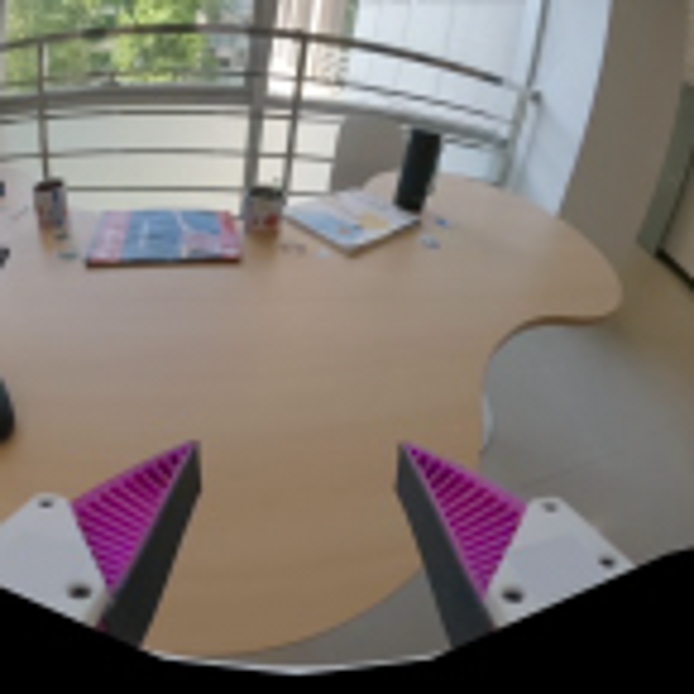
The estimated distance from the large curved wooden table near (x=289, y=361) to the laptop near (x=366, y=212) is 0.51 m.
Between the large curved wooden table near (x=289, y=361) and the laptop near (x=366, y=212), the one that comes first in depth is the large curved wooden table.
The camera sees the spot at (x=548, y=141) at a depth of 1.95 m.
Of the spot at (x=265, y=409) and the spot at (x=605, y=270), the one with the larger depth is the spot at (x=605, y=270).
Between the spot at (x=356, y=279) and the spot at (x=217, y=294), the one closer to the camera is the spot at (x=217, y=294).
